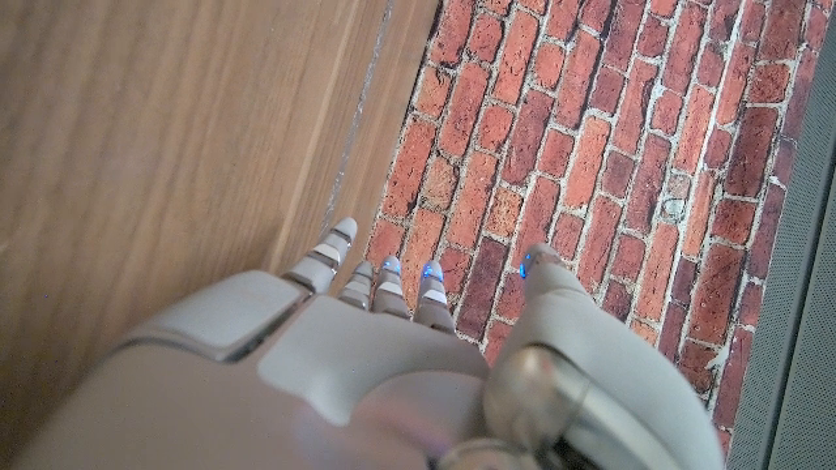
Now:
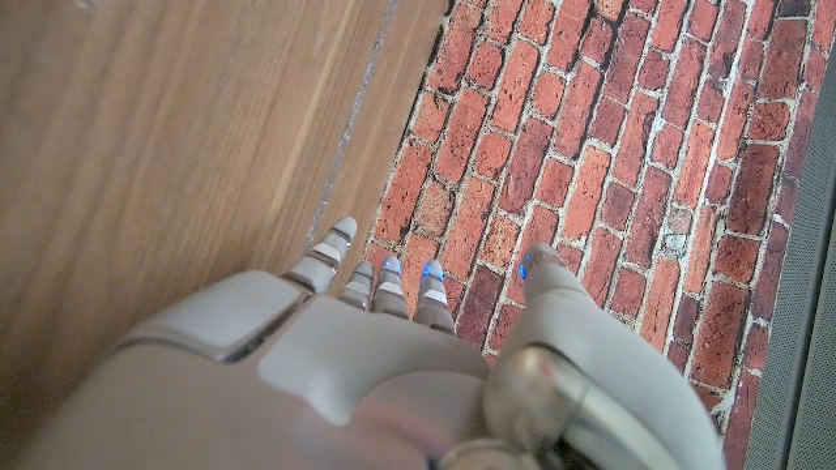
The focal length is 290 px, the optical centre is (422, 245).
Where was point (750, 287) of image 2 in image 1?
[746, 248]
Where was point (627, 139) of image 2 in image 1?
[627, 107]
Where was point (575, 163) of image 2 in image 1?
[576, 133]
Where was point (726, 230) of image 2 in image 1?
[724, 194]
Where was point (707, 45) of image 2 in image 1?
[708, 7]
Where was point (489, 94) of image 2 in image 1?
[490, 67]
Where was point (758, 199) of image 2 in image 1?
[756, 162]
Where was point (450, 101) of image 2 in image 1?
[451, 75]
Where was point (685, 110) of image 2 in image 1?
[684, 75]
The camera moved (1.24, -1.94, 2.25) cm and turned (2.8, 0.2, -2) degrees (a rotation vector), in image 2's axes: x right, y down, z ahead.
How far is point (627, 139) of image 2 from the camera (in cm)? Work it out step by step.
Same point in image 1: (627, 107)
Lens distortion: small, but non-square pixels can throw off triangulation
Depth by eye ≈ 59.1 cm
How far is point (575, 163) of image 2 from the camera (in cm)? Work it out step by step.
Same point in image 1: (576, 133)
Lens distortion: small, but non-square pixels can throw off triangulation
Depth by eye ≈ 57.9 cm
